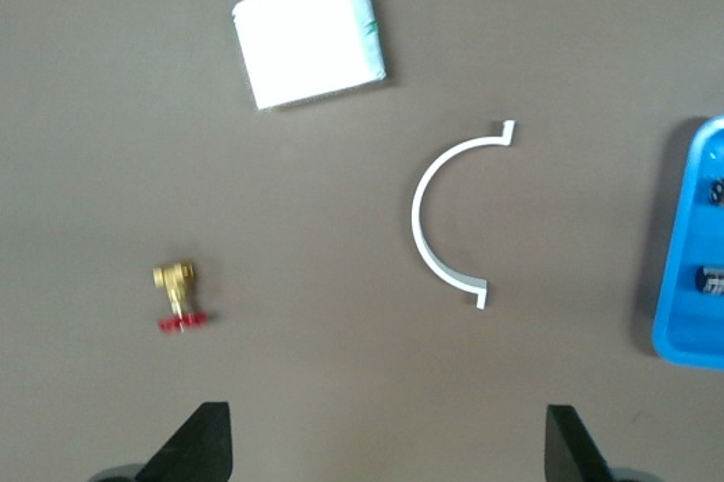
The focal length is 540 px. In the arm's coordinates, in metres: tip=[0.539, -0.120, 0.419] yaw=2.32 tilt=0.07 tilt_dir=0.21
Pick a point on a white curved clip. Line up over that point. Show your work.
White curved clip: pixel (477, 286)
Spot straight below the gripper: (427, 229)
Gap right in the image ≈ 0.052 m
Gap up in the image ≈ -0.060 m
Image right, in the arm's axes = (cos(yaw), sin(yaw)) = (cos(2.32), sin(2.32)) = (-0.681, 0.732)
Image up, in the arm's axes = (-sin(yaw), cos(yaw)) = (-0.732, -0.681)
Move = gap right × image right + gap up × image up = 0.052 × (-0.681, 0.732) + (-0.060) × (-0.732, -0.681) = (0.009, 0.079) m
Target = tip + move = (0.539, -0.120) + (0.009, 0.079) = (0.548, -0.041) m
Length of the move = √(0.009² + 0.079²) = 0.080 m
Lined up before the move (within 0.02 m)? 0.080 ≥ 0.02, so no
